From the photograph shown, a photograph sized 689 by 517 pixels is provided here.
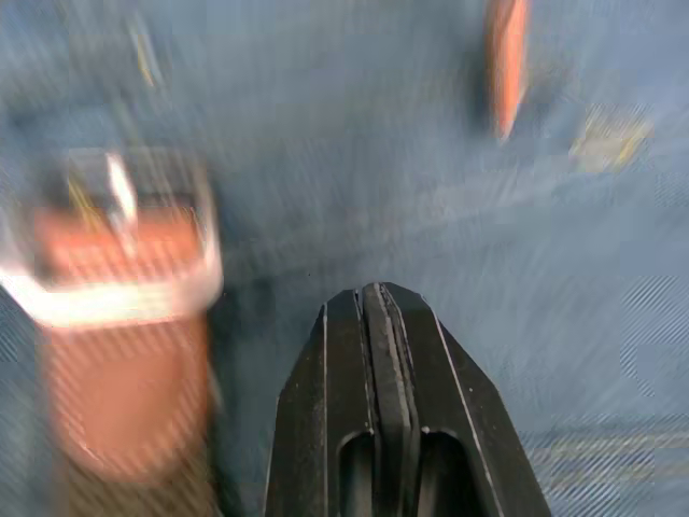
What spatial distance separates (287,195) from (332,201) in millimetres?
15

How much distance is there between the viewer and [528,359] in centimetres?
12.5

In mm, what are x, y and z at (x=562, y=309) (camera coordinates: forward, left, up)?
(130, -67, -17)

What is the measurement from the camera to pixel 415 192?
0.480ft

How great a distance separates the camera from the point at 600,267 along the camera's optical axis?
0.134m

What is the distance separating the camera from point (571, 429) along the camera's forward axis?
0.118m

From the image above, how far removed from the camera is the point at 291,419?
0.200 feet

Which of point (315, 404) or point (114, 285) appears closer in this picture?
point (315, 404)

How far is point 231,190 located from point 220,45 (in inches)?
2.62

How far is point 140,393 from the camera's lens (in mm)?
99

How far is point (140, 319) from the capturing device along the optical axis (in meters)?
0.102

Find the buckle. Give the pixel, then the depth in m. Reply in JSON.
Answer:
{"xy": [107, 259], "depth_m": 0.102}

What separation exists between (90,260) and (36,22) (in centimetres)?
13.2

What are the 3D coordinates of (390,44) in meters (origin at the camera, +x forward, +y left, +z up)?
(0.168, -0.018, 0.083)

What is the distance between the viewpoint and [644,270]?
13.3 centimetres

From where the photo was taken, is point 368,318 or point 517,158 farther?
point 517,158

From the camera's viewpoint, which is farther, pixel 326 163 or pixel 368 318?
pixel 326 163

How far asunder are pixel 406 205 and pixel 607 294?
0.227 ft
